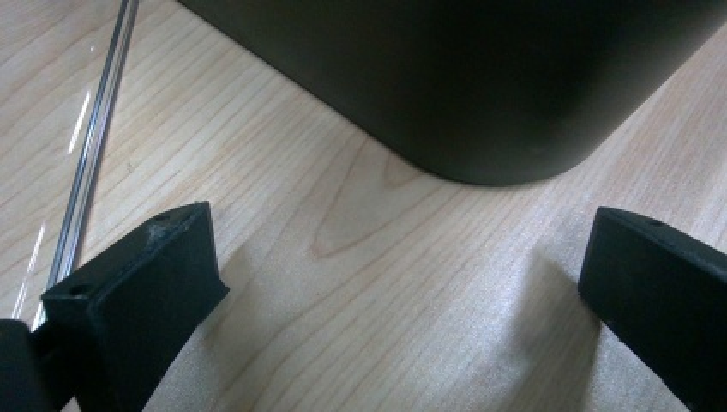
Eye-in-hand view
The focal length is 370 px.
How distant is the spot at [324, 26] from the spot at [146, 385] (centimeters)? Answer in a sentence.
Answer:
My estimate is 8.4 cm.
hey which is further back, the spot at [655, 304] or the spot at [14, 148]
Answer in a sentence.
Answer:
The spot at [14, 148] is further away.
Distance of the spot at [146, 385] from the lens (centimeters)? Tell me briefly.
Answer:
Somewhere near 6.4 cm.
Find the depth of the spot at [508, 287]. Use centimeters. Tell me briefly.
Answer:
9.5 cm, roughly.
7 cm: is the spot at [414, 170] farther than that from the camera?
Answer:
yes
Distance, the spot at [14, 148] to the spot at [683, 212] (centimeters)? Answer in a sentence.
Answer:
My estimate is 19.7 cm.
